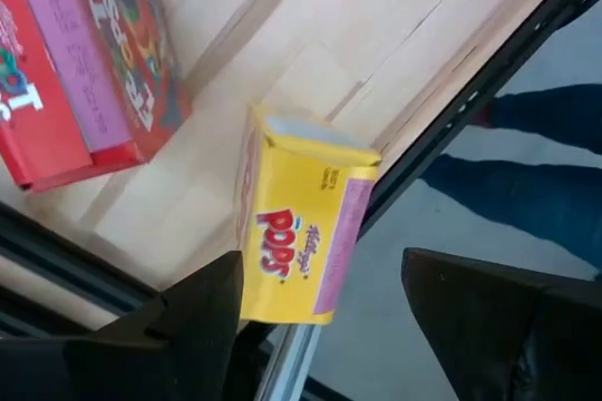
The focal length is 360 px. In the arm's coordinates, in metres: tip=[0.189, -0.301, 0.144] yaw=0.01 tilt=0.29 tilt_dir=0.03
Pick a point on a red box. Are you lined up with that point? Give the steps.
Red box: pixel (83, 115)
Spot straight below the gripper: (242, 163)
Error right in the image ≈ -0.063 m
Error up in the image ≈ 0.046 m
Image right, in the arm's axes = (cos(yaw), sin(yaw)) = (cos(0.01), sin(0.01)) = (1.000, 0.010)
Image up, in the arm's axes = (-sin(yaw), cos(yaw)) = (-0.010, 1.000)
Move = error right × image right + error up × image up = -0.063 × (1.000, 0.010) + 0.046 × (-0.010, 1.000) = (-0.063, 0.045) m
Target = tip + move = (0.189, -0.301) + (-0.063, 0.045) = (0.126, -0.256) m
Distance to move = √((-0.063)² + 0.045²) = 0.077 m
Lined up (within 0.02 m)? 0.077 ≥ 0.02, so no
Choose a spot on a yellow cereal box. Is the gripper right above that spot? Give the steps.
Yellow cereal box: pixel (309, 172)
Spot straight below the gripper: (242, 163)
Error right in the image ≈ 0.002 m
Error up in the image ≈ 0.025 m (measured in the arm's xy plane; from this camera angle, the point appears below the landing spot)
Image right, in the arm's axes = (cos(yaw), sin(yaw)) = (cos(0.01), sin(0.01)) = (1.000, 0.010)
Image up, in the arm's axes = (-sin(yaw), cos(yaw)) = (-0.010, 1.000)
Move = error right × image right + error up × image up = 0.002 × (1.000, 0.010) + 0.025 × (-0.010, 1.000) = (0.002, 0.025) m
Target = tip + move = (0.189, -0.301) + (0.002, 0.025) = (0.191, -0.276) m
Distance to move = √(0.002² + 0.025²) = 0.025 m
Lined up (within 0.02 m)? 0.025 ≥ 0.02, so no
